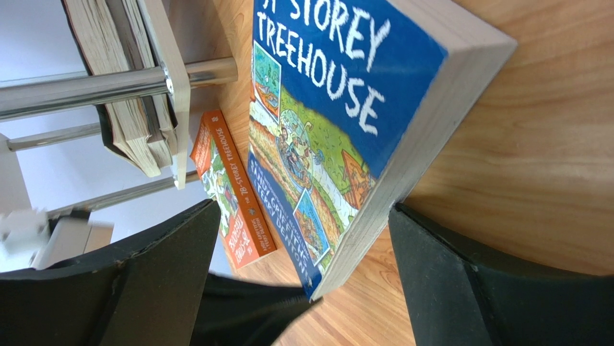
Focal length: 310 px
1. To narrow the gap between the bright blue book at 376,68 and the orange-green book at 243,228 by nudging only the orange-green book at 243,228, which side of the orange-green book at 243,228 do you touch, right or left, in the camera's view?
left
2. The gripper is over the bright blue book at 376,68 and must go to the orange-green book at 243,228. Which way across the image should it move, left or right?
left
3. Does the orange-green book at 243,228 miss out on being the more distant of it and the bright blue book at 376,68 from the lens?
no
